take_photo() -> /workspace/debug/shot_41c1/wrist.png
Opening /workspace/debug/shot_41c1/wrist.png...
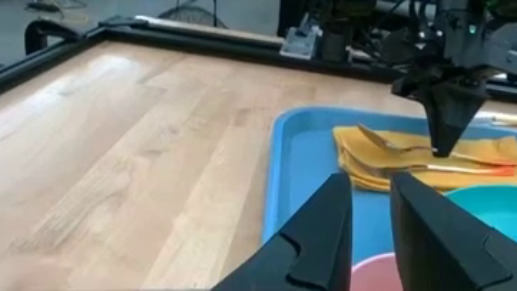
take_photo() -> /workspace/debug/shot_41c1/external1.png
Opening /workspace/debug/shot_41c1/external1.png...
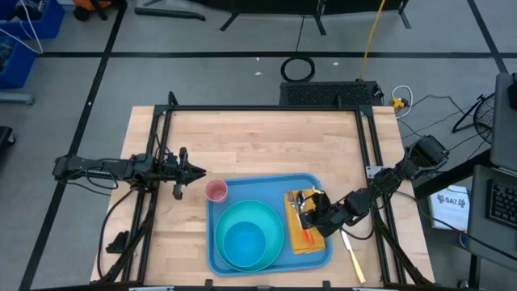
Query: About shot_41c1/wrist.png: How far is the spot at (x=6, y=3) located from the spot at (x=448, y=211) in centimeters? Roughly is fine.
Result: 463
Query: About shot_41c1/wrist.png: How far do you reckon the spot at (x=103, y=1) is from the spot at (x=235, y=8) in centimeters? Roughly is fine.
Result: 121
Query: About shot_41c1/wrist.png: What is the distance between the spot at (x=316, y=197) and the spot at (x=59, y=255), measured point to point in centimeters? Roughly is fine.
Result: 29
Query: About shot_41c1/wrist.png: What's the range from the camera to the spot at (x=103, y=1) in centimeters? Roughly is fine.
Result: 408
